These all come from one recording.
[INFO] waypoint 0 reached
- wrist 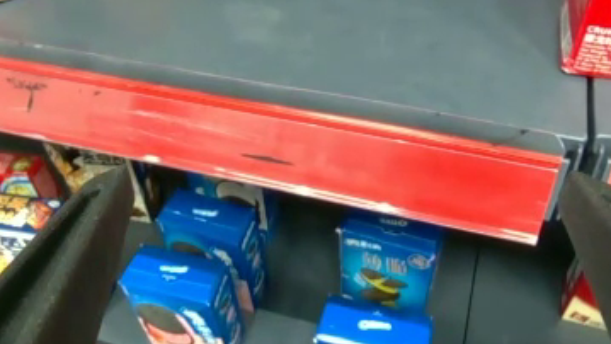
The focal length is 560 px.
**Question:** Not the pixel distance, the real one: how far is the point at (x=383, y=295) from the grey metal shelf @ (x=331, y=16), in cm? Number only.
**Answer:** 35.8

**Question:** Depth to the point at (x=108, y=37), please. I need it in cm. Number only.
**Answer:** 30.6

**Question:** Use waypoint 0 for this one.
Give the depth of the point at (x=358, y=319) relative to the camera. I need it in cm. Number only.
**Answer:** 49.4

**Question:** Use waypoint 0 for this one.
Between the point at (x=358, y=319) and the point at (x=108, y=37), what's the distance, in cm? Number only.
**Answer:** 31.8

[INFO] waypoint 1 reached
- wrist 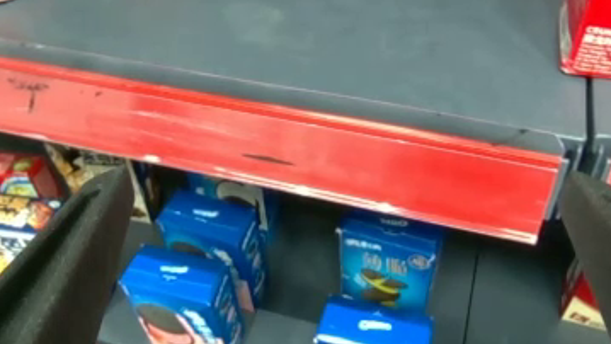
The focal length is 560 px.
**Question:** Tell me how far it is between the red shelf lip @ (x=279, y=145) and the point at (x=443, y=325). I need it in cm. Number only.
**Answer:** 42.8

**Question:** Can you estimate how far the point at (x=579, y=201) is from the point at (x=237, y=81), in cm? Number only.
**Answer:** 19.1

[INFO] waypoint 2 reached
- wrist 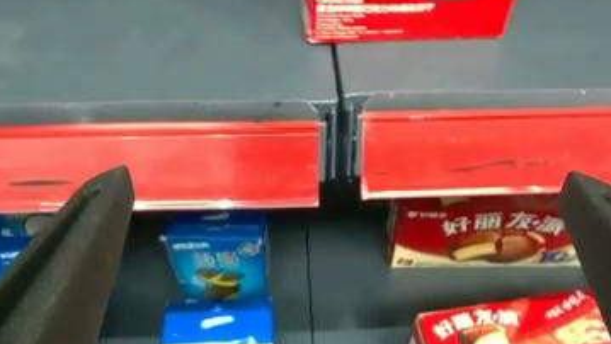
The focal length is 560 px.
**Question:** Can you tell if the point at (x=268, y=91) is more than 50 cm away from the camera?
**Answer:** no

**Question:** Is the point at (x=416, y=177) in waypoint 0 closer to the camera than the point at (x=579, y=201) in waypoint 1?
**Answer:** no

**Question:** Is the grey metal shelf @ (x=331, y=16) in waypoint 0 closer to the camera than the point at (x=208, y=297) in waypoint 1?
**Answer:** yes

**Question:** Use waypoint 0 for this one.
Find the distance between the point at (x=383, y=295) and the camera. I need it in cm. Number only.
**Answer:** 58.4

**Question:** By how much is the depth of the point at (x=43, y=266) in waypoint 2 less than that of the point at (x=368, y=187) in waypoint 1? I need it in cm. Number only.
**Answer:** 17.4

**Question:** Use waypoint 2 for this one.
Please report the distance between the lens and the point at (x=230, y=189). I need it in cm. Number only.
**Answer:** 26.2

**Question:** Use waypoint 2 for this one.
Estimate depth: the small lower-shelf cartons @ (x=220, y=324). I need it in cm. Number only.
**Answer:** 48.8

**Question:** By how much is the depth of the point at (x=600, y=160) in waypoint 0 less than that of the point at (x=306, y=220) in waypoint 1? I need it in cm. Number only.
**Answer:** 47.9

